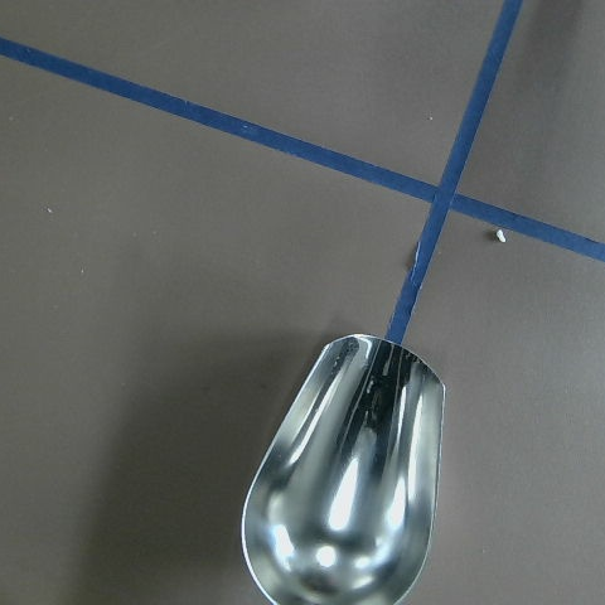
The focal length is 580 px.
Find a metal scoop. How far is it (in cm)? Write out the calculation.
Pixel: (339, 507)
Edges: (261, 464), (437, 481)
Size in the image = sqrt((437 - 261)**2 + (481 - 464)**2) = 177 px
Real size ~ 9.8 cm
Depth = focal length * real size / size in the image = 580 * 9.8 / 177 = 32.1 cm
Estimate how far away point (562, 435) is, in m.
0.34
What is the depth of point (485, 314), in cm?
34.0
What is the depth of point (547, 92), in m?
0.34
